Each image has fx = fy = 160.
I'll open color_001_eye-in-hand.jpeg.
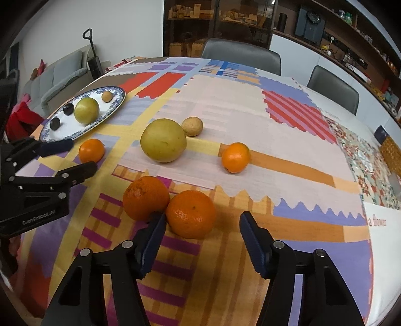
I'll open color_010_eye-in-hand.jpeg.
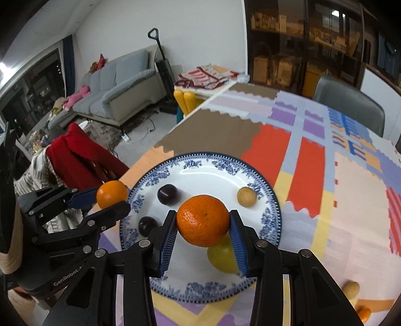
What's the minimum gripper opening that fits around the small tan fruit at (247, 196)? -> ~2.8 cm
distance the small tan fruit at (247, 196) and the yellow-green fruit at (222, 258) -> ~8.7 cm
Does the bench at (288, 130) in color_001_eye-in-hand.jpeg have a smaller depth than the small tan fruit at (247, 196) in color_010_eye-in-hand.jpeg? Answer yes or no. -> No
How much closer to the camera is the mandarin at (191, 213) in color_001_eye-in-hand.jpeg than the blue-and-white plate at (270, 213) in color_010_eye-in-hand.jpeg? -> 7.2 cm
